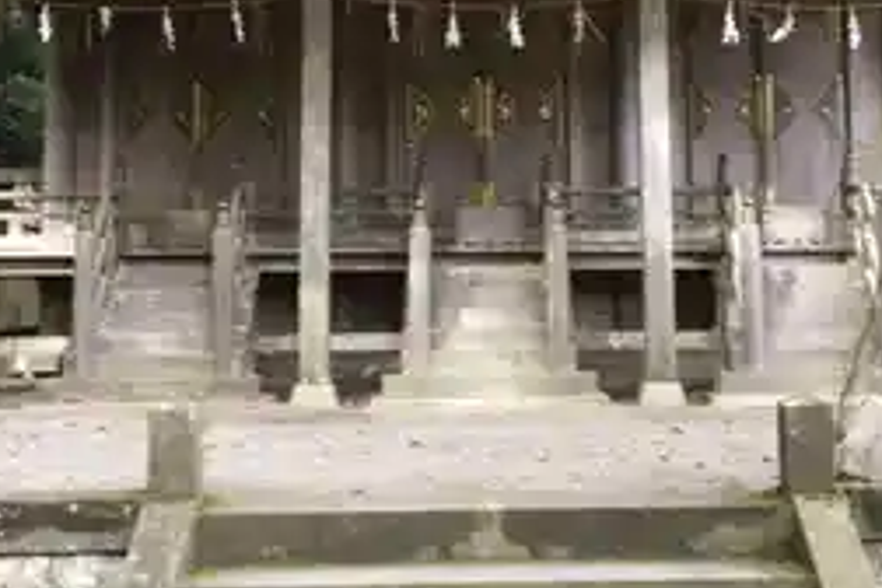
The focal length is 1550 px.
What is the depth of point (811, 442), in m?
5.57
